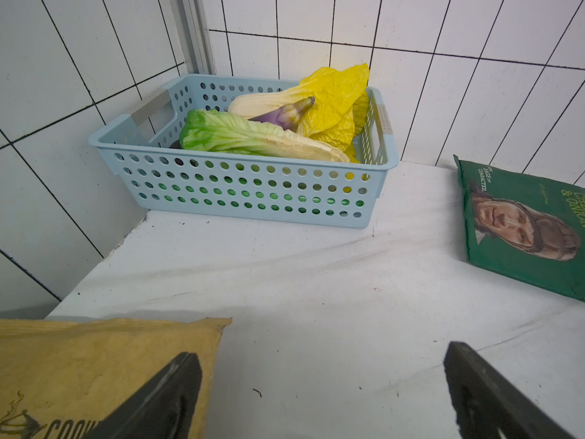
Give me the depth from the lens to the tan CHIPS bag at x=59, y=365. Looks like 17.4 cm.
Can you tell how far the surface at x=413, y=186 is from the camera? That's 33.1 cm.
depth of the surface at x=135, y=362 About 17.4 cm.
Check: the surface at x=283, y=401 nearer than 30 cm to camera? Yes.
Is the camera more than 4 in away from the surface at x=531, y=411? No.
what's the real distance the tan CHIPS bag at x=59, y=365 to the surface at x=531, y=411 My estimate is 25.1 cm.
